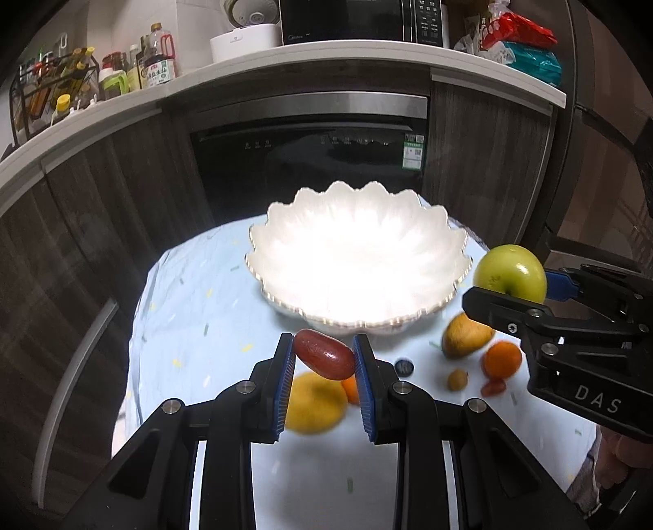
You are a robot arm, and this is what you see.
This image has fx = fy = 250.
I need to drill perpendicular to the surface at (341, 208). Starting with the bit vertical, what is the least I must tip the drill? 47°.
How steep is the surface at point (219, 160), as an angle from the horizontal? 89°.
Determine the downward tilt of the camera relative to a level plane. 41°.
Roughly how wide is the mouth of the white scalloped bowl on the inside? 27.1 centimeters.
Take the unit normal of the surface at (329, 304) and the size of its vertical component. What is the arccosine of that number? 5°.
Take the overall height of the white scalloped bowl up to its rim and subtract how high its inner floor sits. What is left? 6.2 centimeters.
